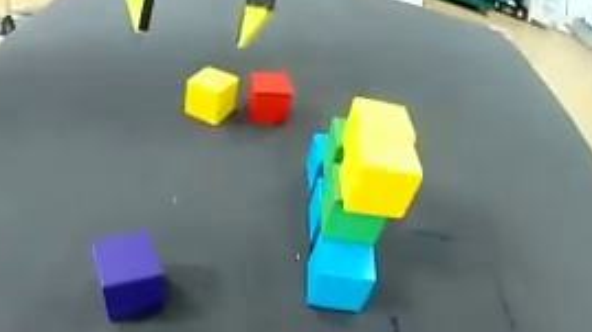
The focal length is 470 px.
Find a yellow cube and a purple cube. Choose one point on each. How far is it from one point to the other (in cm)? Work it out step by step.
Yellow cube: at (384, 172), depth ≈ 20.5 cm
Purple cube: at (128, 264), depth ≈ 21.1 cm
Offset across the image ≈ 12.6 cm
Depth offset = 21.1 − 20.5 = 0.6 cm
Distance = √(offset across the image² + depth offset²) = √(12.6² + 0.6²) = 12.6 cm
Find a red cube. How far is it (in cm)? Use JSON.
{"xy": [269, 89], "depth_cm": 35.1}
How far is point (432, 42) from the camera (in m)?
0.579
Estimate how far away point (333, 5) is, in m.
0.606
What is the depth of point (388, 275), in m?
0.276
